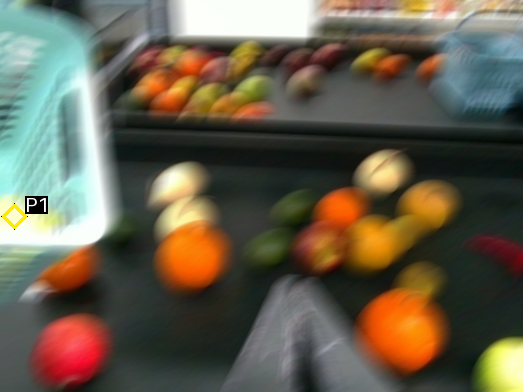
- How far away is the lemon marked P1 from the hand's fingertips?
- ~39.8 cm
